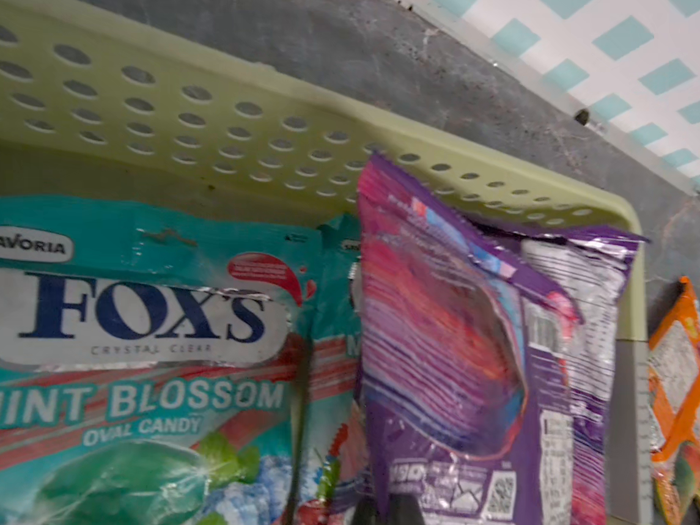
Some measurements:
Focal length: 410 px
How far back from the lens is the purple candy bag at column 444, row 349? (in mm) 104 mm.
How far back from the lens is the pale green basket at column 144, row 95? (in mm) 127 mm.
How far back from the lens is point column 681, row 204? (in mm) 382 mm.
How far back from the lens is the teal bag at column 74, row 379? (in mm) 133 mm.
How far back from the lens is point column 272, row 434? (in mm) 164 mm.
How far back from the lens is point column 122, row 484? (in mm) 136 mm.
